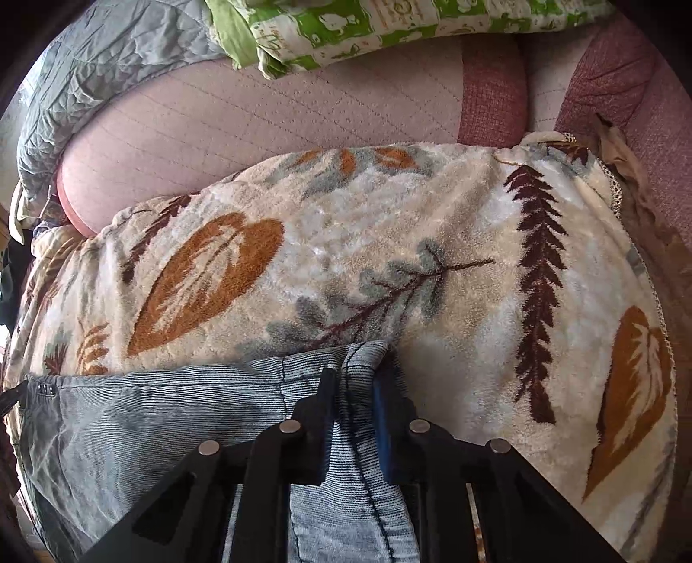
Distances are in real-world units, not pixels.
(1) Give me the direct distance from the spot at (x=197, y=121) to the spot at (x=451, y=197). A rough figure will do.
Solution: Somewhere around 11 inches.
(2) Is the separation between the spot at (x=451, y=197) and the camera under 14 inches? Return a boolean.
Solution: true
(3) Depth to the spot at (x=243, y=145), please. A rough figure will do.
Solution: About 9 inches.
